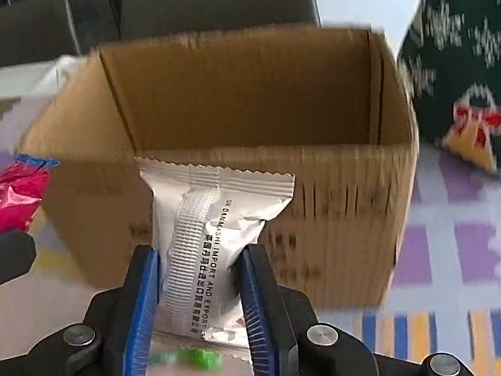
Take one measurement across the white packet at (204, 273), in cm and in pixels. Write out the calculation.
Physical size ≈ 5.2 cm
Endpoints: (197, 337), (216, 167)
Size in pixels = √((216 − 197)² + (337 − 167)²) = 171 px
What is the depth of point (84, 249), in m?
0.285
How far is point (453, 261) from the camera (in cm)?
27.1
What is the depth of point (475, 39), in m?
0.284
